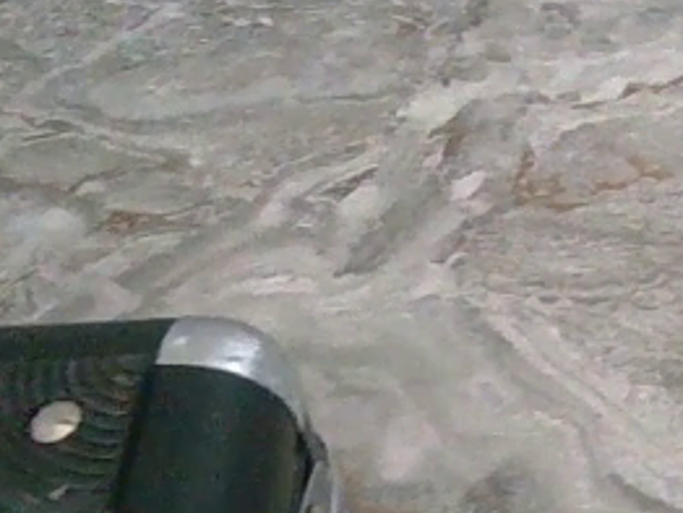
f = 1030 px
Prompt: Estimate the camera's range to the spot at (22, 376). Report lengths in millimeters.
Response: About 131 mm.

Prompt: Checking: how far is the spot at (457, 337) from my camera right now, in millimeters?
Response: About 213 mm.

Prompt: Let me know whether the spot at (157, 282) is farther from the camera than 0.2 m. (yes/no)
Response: Yes.

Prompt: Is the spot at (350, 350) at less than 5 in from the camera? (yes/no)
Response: No.

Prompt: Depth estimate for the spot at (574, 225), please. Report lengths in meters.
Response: About 0.231 m.

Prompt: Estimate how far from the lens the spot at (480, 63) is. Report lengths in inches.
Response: About 11.1 in.

